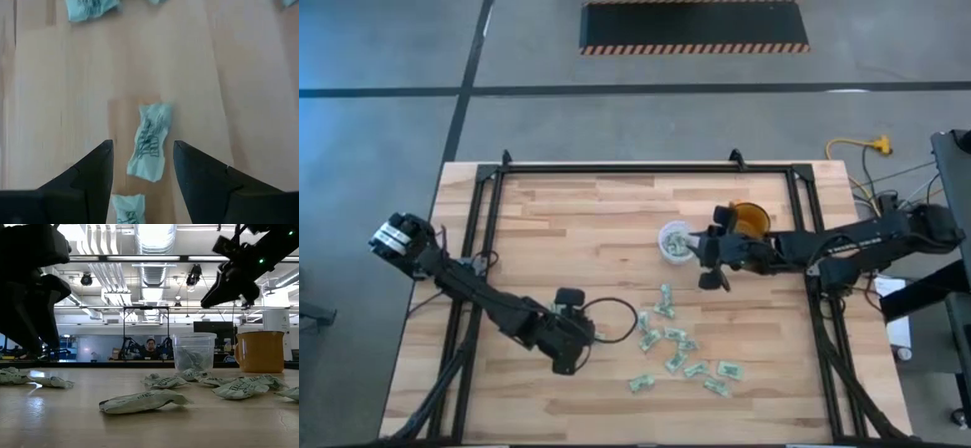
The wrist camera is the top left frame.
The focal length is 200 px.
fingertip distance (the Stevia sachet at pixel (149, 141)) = 4 cm
